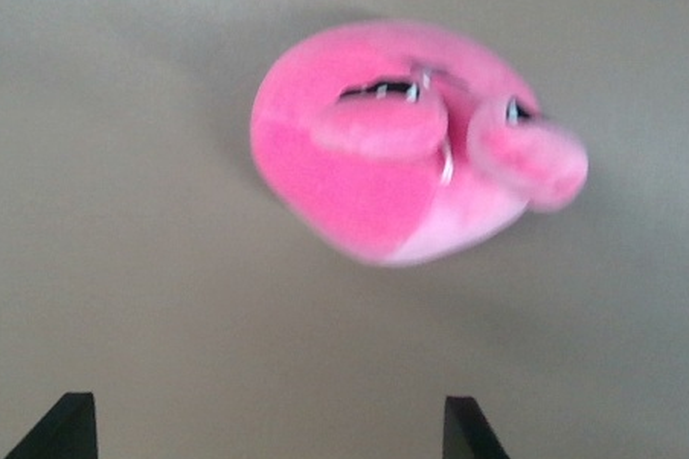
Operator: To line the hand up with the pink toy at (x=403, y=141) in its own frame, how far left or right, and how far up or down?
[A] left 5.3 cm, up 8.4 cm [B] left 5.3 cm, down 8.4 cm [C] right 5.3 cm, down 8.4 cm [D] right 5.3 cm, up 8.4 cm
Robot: [D] right 5.3 cm, up 8.4 cm
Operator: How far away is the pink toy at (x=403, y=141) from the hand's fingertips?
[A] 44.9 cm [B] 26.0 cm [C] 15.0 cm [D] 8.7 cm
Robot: [C] 15.0 cm
